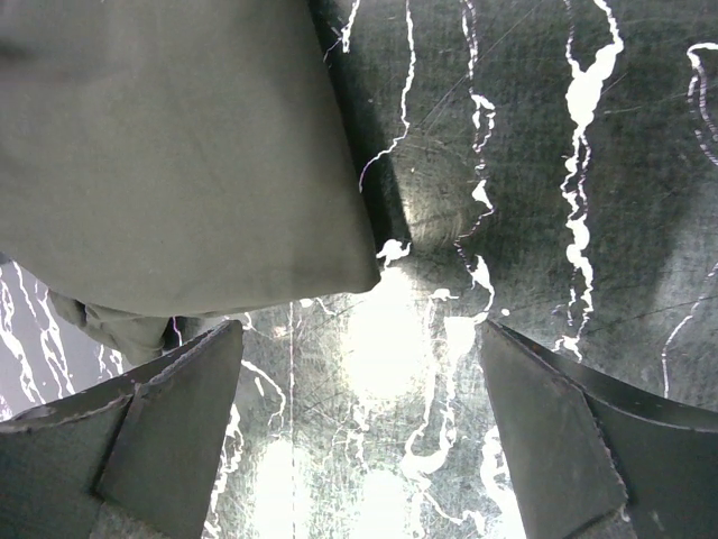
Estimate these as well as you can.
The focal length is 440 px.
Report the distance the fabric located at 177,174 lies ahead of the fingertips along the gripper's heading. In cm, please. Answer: 7.4
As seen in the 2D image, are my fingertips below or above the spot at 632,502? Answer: above
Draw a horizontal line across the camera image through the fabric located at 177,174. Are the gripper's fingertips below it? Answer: yes
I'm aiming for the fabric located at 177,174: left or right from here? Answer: left
